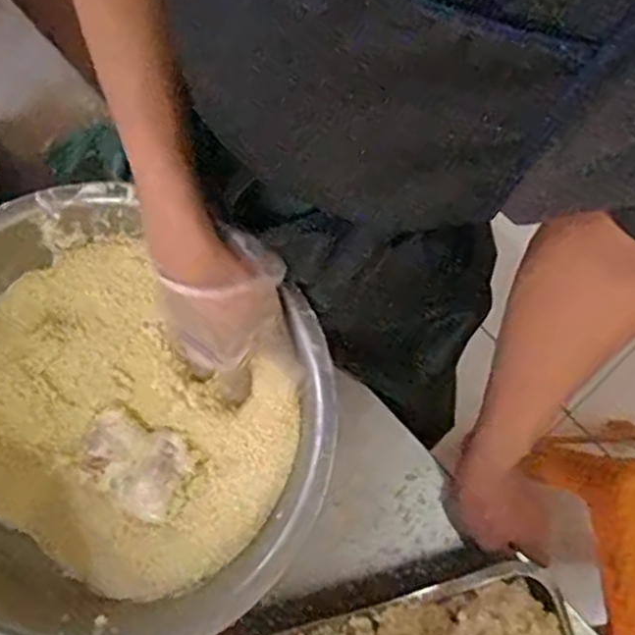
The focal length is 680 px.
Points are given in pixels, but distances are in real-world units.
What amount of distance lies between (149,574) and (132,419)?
0.12m

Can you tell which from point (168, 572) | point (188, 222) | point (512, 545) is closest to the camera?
point (188, 222)

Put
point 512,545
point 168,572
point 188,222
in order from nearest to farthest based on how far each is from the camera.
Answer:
point 188,222 < point 168,572 < point 512,545

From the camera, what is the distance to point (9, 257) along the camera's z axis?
53.1cm

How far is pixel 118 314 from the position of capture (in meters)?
0.57

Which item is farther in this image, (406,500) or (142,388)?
(406,500)

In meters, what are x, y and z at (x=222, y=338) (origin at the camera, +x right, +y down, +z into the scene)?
(-0.073, 0.015, 0.502)

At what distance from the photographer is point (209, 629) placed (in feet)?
1.53

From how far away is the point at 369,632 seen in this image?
552mm

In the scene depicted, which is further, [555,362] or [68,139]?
[68,139]

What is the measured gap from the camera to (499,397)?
0.56 metres

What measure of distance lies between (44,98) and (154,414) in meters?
0.41

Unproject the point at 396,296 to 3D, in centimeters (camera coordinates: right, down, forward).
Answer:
(5.8, -1.7, 53.7)

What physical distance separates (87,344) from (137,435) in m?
0.09

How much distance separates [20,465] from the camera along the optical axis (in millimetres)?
561

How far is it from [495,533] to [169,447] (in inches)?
11.41

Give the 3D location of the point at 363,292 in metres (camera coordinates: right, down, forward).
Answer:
(0.032, -0.020, 0.520)

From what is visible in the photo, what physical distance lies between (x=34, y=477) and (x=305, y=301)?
0.28m

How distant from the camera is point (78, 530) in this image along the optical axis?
55.0 centimetres

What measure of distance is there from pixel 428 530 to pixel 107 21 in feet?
1.63

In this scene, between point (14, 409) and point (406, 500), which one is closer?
point (14, 409)

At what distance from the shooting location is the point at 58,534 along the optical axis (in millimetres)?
551

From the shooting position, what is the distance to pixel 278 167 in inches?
17.18
